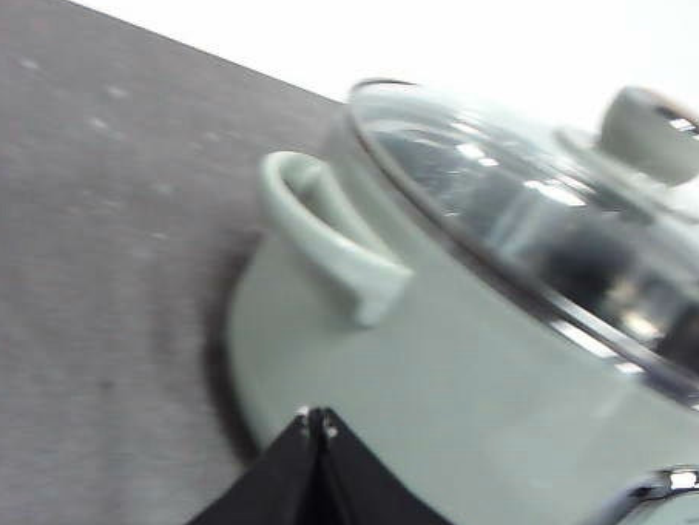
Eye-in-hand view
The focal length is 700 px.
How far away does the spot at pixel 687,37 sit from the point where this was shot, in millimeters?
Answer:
Roughly 889 mm from the viewpoint.
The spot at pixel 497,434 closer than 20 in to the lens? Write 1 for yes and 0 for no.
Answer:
1
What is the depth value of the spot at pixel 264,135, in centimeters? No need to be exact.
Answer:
Estimated at 63 cm.
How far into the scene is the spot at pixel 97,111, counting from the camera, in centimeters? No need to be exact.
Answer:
About 51 cm from the camera.
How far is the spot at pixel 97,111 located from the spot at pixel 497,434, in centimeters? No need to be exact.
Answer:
Looks like 40 cm.
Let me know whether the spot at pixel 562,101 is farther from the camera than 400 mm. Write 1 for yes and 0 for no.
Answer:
1
